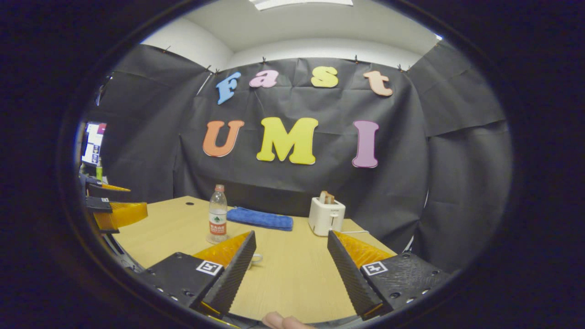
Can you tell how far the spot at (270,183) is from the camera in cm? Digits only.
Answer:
86.9
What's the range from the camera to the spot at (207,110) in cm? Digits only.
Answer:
99.9
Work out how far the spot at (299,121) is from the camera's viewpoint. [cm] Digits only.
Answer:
88.7
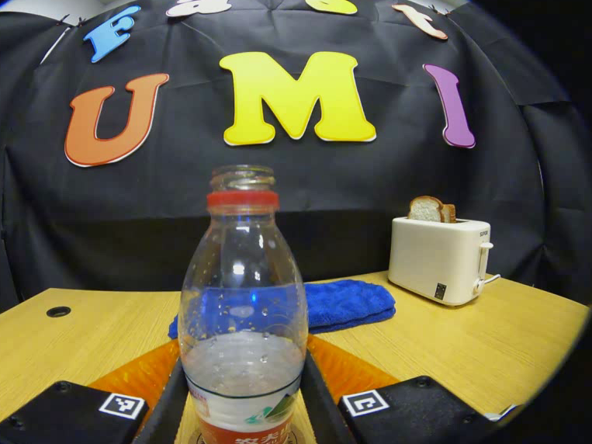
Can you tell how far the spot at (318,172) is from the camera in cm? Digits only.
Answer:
49.7
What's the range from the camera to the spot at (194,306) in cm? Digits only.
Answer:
8.6
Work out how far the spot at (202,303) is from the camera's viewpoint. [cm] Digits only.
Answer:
8.5
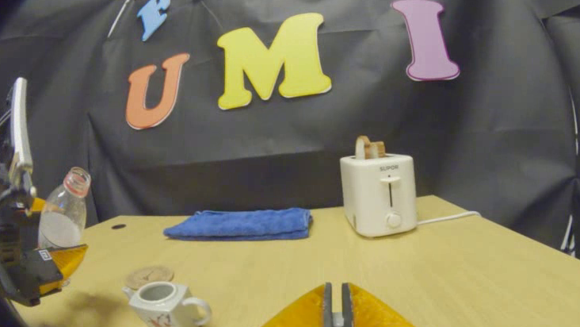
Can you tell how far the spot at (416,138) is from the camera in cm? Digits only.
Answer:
64.5
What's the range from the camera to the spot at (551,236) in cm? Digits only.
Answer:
44.8
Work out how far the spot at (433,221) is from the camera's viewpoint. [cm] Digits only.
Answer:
47.5
